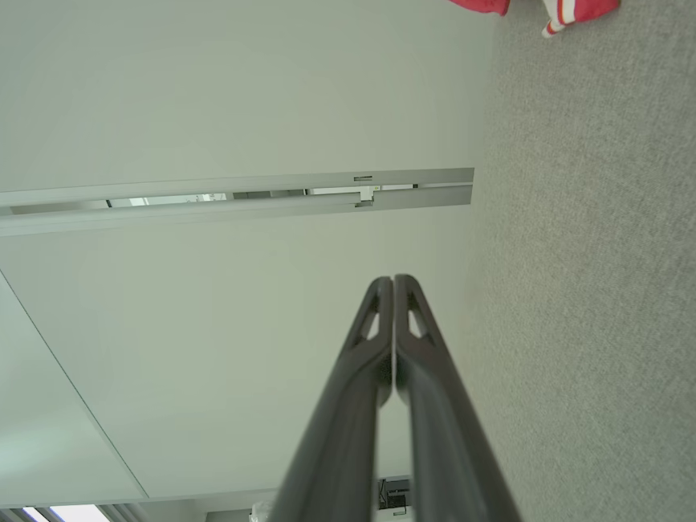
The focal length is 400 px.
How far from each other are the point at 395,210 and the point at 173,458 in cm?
101.9

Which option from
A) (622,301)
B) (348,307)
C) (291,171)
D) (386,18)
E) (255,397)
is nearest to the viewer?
(622,301)

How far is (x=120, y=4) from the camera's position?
599 mm

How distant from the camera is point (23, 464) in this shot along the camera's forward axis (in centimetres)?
121.8

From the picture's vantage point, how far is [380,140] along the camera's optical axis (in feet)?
2.348

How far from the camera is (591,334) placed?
211 mm

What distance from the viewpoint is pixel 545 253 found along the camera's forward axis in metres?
0.256

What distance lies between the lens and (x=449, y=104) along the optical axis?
0.679 m

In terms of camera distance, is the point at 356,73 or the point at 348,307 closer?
the point at 356,73

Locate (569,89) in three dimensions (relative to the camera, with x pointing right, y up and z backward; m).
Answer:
(0.128, 0.100, -0.217)

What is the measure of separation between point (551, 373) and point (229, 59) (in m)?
0.647

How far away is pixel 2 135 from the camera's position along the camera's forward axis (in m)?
0.707

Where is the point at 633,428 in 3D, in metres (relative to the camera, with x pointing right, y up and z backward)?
(0.139, -0.082, -0.181)

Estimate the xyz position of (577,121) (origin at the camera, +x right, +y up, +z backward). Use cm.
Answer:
(13.0, 7.9, -21.2)

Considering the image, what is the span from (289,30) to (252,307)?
564 millimetres

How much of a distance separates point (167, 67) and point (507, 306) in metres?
0.641

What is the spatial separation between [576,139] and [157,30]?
25.81 inches

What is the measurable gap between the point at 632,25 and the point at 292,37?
1.864 ft

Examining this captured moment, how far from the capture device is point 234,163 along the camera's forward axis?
73.7cm

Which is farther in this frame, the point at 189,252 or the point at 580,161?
the point at 189,252

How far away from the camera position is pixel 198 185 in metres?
0.747

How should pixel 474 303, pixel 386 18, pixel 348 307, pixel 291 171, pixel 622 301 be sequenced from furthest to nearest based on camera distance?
pixel 348 307
pixel 291 171
pixel 386 18
pixel 474 303
pixel 622 301

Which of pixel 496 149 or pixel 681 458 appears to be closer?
pixel 681 458
